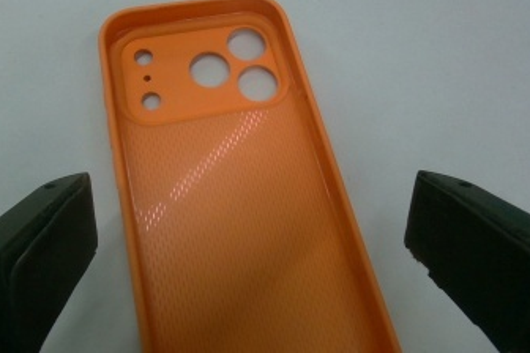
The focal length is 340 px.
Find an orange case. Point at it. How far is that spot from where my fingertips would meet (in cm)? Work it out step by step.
Where the fingertips would meet: at (245, 186), depth ≈ 11.4 cm
Orange case: at (254, 281), depth ≈ 11.5 cm
Ahead = object depth − fingertip depth = 11.5 − 11.4 = 0.1 cm
Right of the fingertips ≈ 0.3 cm
Down from the fingertips ≈ 3.2 cm
Total distance = √(ahead² + right² + down²) = √(0.1² + 0.3² + 3.2²) = 3.2 cm
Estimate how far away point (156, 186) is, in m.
0.123
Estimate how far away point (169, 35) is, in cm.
14.3
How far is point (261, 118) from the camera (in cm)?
13.5
